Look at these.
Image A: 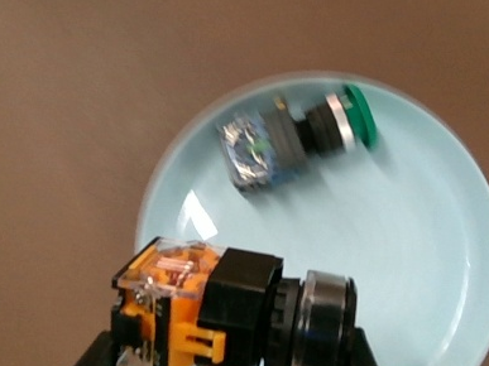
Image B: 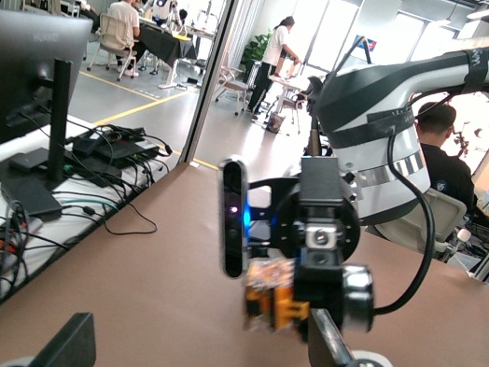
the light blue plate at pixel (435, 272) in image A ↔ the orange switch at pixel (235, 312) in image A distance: 16.0cm
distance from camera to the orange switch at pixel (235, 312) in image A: 13.1cm
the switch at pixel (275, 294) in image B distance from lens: 27.9cm
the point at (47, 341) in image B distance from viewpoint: 55.9cm
